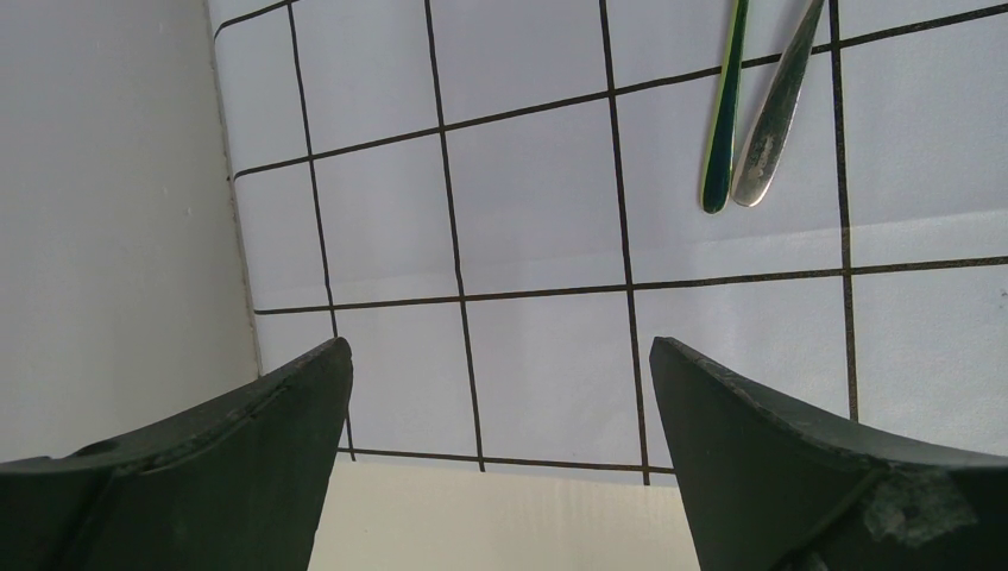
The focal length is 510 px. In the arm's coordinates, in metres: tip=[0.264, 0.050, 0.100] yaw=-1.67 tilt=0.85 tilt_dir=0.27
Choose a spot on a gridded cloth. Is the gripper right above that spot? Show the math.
Gridded cloth: at (467, 136)
Going straight down, the gripper lands at: (580, 307)
Offset right in the picture ≈ -0.054 m
Offset up in the picture ≈ 0.080 m
Picture right, in the arm's axes = (cos(yaw), sin(yaw)) = (cos(-1.67), sin(-1.67)) = (-0.099, -0.995)
Picture up, in the arm's axes = (-sin(yaw), cos(yaw)) = (0.995, -0.099)
Move = offset right * picture right + offset up * picture up = -0.054 * (-0.099, -0.995) + 0.080 * (0.995, -0.099) = (0.085, 0.046) m
New position = tip + move = (0.264, 0.050) + (0.085, 0.046) = (0.349, 0.096) m
Length of the move = sqrt(0.085^2 + 0.046^2) = 0.097 m
Lined up (within 0.02 m)? 0.097 >= 0.02, so no
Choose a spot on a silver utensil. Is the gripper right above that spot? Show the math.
Silver utensil: at (768, 136)
Going straight down, the gripper lands at: (580, 307)
Offset right in the picture ≈ 0.074 m
Offset up in the picture ≈ 0.070 m
Picture right, in the arm's axes = (cos(yaw), sin(yaw)) = (cos(-1.67), sin(-1.67)) = (-0.099, -0.995)
Picture up, in the arm's axes = (-sin(yaw), cos(yaw)) = (0.995, -0.099)
Move = offset right * picture right + offset up * picture up = 0.074 * (-0.099, -0.995) + 0.070 * (0.995, -0.099) = (0.062, -0.081) m
New position = tip + move = (0.264, 0.050) + (0.062, -0.081) = (0.326, -0.031) m
Length of the move = sqrt(0.062^2 + (-0.081)^2) = 0.102 m
Lined up (within 0.02 m)? 0.102 >= 0.02, so no
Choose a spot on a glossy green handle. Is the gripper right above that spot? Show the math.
Glossy green handle: at (716, 184)
Going straight down, the gripper lands at: (580, 307)
Offset right in the picture ≈ 0.056 m
Offset up in the picture ≈ 0.053 m
Picture right, in the arm's axes = (cos(yaw), sin(yaw)) = (cos(-1.67), sin(-1.67)) = (-0.099, -0.995)
Picture up, in the arm's axes = (-sin(yaw), cos(yaw)) = (0.995, -0.099)
Move = offset right * picture right + offset up * picture up = 0.056 * (-0.099, -0.995) + 0.053 * (0.995, -0.099) = (0.047, -0.061) m
New position = tip + move = (0.264, 0.050) + (0.047, -0.061) = (0.311, -0.011) m
Length of the move = sqrt(0.047^2 + (-0.061)^2) = 0.077 m
Lined up (within 0.02 m)? 0.077 >= 0.02, so no
